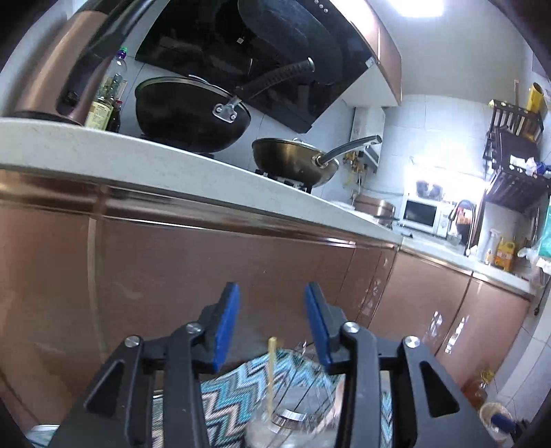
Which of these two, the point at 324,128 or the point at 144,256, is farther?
the point at 324,128

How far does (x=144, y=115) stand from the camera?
36.3cm

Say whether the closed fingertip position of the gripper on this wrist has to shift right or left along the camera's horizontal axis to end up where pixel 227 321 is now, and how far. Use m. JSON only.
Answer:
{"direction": "left", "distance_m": 0.020}

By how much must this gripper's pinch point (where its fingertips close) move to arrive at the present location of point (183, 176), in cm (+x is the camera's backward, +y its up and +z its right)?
(-7.6, 9.4, -9.5)

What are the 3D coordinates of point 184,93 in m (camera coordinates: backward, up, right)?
(-0.331, 0.277, -0.177)

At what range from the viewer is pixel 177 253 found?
230 millimetres

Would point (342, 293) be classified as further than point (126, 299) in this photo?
Yes

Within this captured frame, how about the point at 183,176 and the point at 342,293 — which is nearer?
the point at 183,176

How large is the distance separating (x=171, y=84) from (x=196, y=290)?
15.36 inches

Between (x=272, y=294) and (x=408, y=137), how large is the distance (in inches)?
71.13

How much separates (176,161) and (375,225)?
1.949ft

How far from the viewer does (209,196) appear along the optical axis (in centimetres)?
23.4

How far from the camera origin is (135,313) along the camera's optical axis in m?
0.206

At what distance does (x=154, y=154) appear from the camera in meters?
0.178

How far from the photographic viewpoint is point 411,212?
137.2 cm

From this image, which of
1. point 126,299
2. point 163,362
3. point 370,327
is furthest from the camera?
point 370,327

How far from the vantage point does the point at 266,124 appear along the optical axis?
920 mm

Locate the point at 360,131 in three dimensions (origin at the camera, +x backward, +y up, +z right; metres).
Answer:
(-1.316, 0.726, 0.638)

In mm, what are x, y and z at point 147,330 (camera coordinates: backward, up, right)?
(-221, -130, -165)

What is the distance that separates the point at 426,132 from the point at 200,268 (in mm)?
1941

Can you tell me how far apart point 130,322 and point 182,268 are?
10.2 centimetres

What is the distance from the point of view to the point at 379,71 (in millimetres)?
782

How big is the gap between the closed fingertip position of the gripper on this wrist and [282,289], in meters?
0.263

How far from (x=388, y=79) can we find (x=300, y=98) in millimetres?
583

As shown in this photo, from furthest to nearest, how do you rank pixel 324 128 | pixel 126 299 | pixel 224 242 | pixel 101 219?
pixel 324 128 > pixel 224 242 > pixel 126 299 > pixel 101 219

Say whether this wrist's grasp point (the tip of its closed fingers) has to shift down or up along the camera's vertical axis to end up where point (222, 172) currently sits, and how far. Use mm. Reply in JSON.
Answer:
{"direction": "up", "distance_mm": 104}

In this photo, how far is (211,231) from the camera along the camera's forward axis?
25.4 cm
